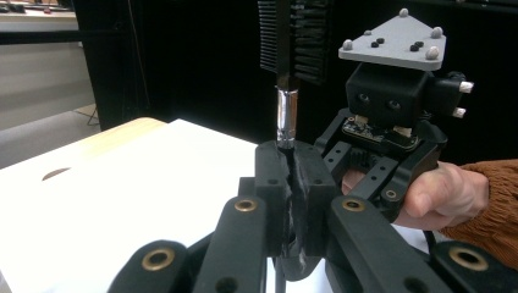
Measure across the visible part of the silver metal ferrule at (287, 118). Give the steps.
Real size ≈ 2.2 cm
Opposite edges: (287, 90), (287, 148)
Apparent size = 148 - 90 = 58 px
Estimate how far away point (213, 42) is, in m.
1.13
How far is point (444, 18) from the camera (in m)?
0.76
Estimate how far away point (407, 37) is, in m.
0.15
